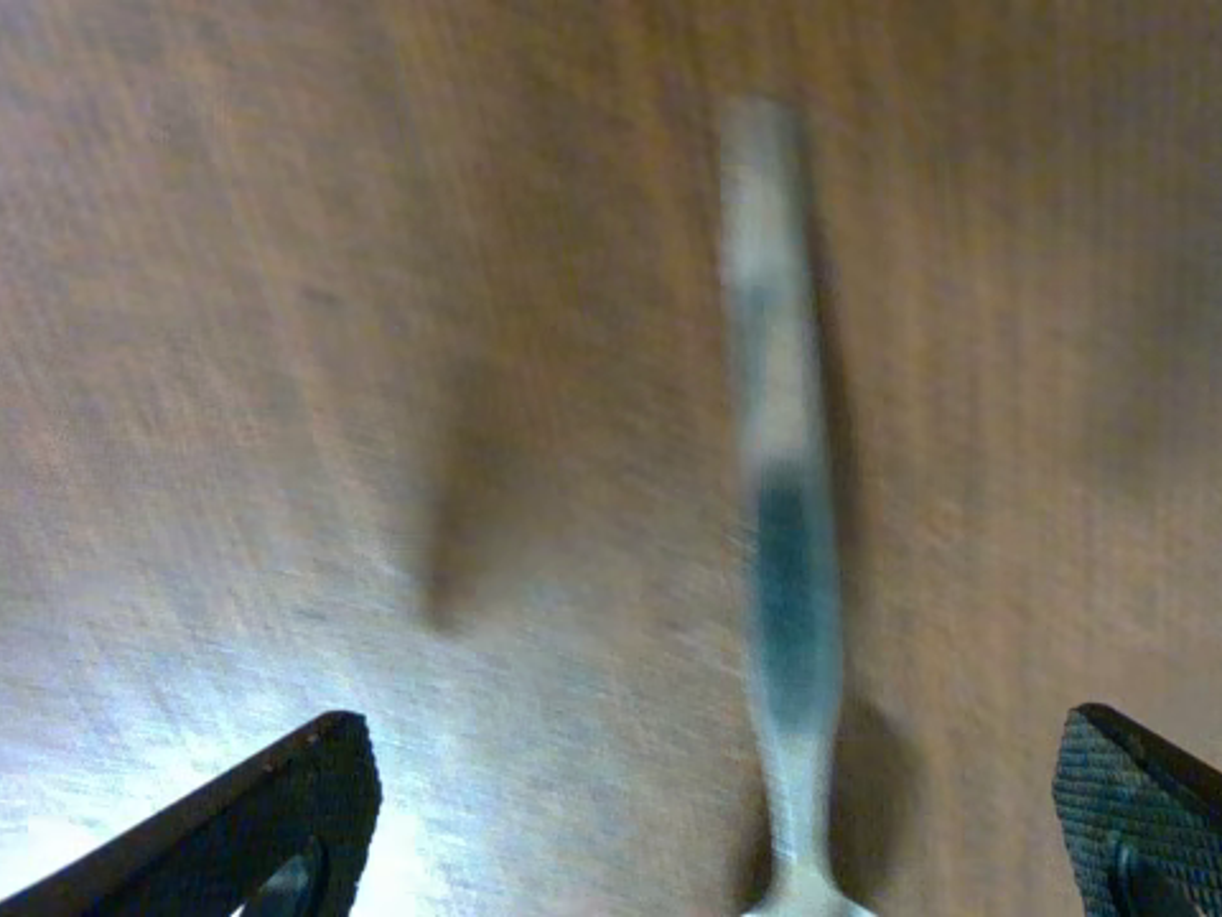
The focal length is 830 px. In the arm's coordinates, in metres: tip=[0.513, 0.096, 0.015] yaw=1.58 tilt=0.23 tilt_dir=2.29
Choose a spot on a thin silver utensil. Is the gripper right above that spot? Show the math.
Thin silver utensil: at (798, 666)
Spot straight below the gripper: (689, 649)
Offset right in the image ≈ 0.016 m
Offset up in the image ≈ -0.003 m
Image right, in the arm's axes = (cos(yaw), sin(yaw)) = (cos(1.58), sin(1.58)) = (-0.009, 1.000)
Image up, in the arm's axes = (-sin(yaw), cos(yaw)) = (-1.000, -0.009)
Move = offset right × image right + offset up × image up = 0.016 × (-0.009, 1.000) + (-0.003) × (-1.000, -0.009) = (0.003, 0.016) m
Goal = tip + move = (0.513, 0.096) + (0.003, 0.016) = (0.516, 0.112) m
Length of the move = √(0.003² + 0.016²) = 0.016 m
Lined up (within 0.02 m)? 0.016 < 0.02, so yes
